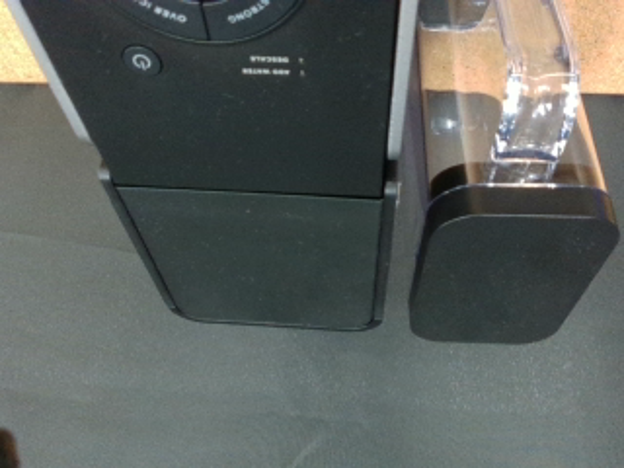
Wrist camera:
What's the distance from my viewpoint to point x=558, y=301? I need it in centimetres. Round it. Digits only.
29

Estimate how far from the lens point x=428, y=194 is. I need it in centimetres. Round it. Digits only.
27

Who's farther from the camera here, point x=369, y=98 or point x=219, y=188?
point x=219, y=188

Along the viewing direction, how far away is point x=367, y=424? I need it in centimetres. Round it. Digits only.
41

